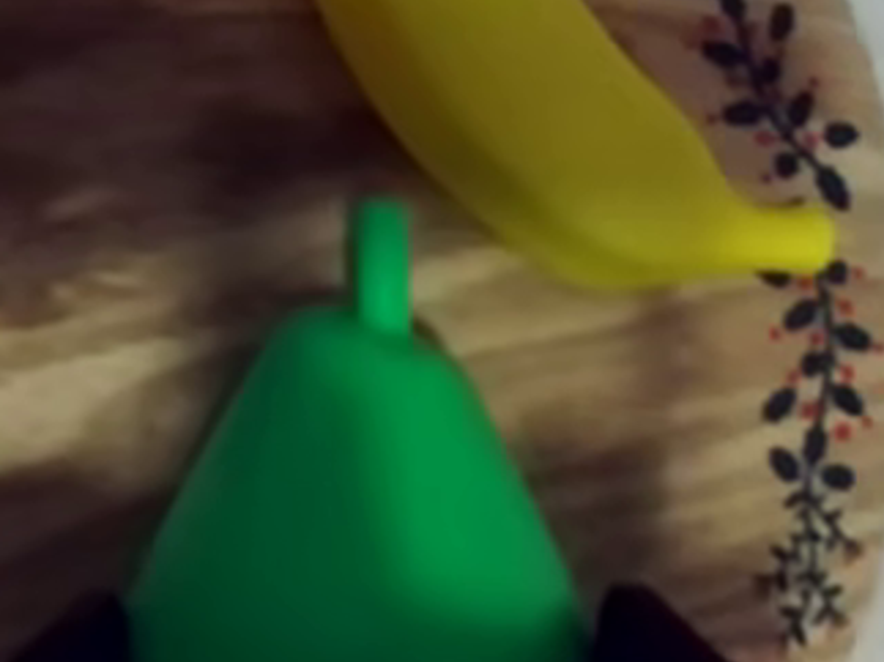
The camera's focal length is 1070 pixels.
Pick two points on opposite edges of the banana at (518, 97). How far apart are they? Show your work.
Actual size ≈ 3.2 cm
Opposite edges: (433, 176), (600, 22)
Size in the image = √((600 - 433)² + (176 - 22)²) = 227 px
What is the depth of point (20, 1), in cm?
14.8
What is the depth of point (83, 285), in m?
0.153
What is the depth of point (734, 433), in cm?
17.0
